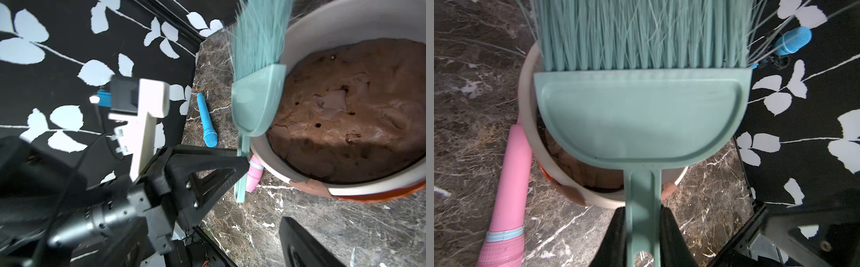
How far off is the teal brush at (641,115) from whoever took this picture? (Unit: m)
0.083 m
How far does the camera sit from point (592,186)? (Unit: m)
0.186 m
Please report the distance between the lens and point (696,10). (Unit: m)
0.079 m
